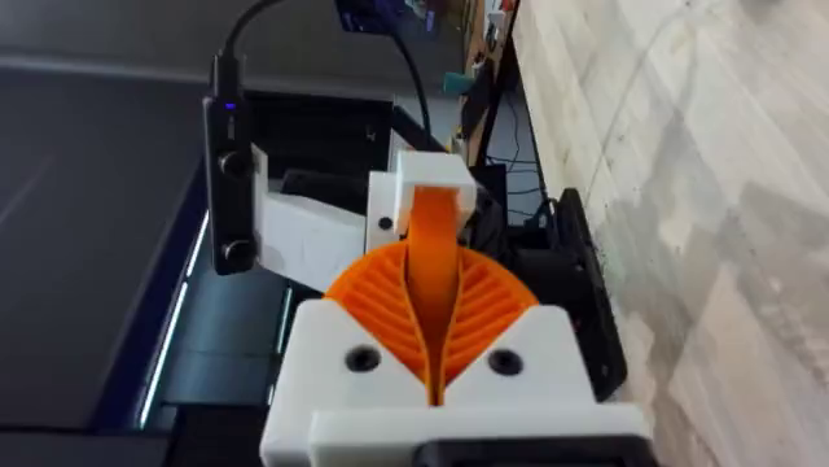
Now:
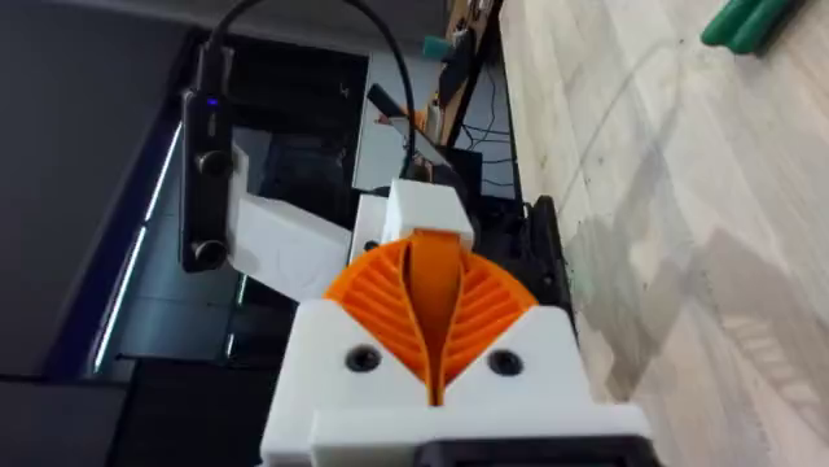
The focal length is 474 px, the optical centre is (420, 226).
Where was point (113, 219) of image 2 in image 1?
[156, 272]
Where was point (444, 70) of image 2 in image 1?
[465, 104]
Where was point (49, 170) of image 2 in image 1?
[98, 229]
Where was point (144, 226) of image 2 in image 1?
[185, 282]
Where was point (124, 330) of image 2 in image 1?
[170, 382]
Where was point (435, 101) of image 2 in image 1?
[459, 135]
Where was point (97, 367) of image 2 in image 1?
[143, 420]
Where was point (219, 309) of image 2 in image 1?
[259, 359]
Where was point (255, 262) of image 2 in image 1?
[282, 259]
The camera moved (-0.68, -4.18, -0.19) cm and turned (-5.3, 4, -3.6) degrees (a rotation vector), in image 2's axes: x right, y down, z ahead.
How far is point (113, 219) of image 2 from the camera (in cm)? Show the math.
Same point in image 1: (156, 272)
Lens distortion: small
Corrected for the turn = (156, 272) rotated by (5.3, -4, 3.6) degrees = (111, 211)
Parallax in y = 211 - 219 = -8 px, too small to triangulate
Estimated depth ~ 237.2 cm
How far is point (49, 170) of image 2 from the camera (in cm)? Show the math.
Same point in image 1: (98, 229)
Lens distortion: small
Corrected for the turn = (98, 229) rotated by (5.3, -4, 3.6) degrees = (47, 162)
Parallax in y = 162 - 170 = -8 px, too small to triangulate
Estimated depth ~ 233.2 cm
